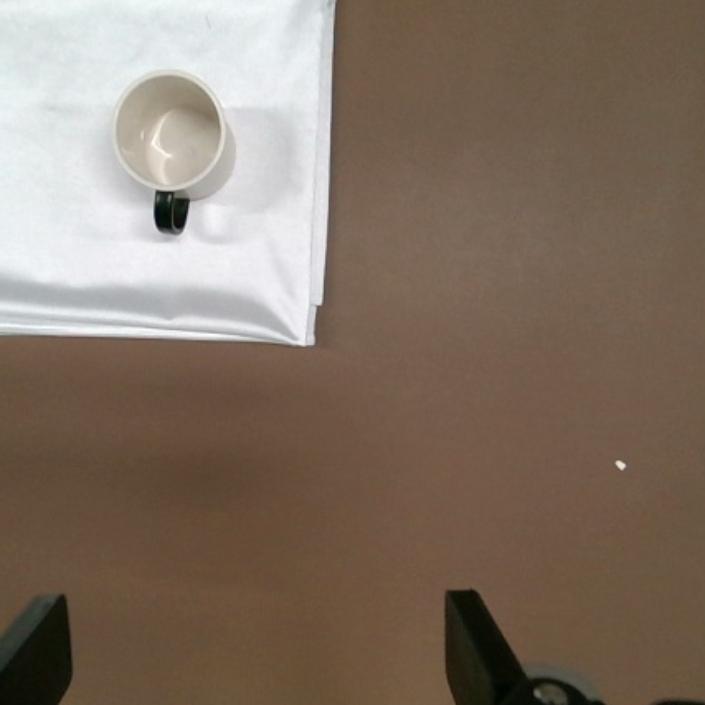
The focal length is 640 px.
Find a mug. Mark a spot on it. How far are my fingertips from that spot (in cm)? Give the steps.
Where the fingertips would meet: at (258, 601), depth ≈ 16.4 cm
Mug: at (174, 139), depth ≈ 60.0 cm
Forward = object depth - fingertip depth = 60.0 - 16.4 = 43.6 cm
Right of the fingertips ≈ -10.9 cm
Down from the fingertips ≈ -27.6 cm
Straight-line distance = √(forward² + right² + down²) = √(43.6² + (-10.9)² + (-27.6)²) = 52.7 cm
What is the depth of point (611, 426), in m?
0.605
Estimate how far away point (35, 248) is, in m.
0.614
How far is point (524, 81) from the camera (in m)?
0.577
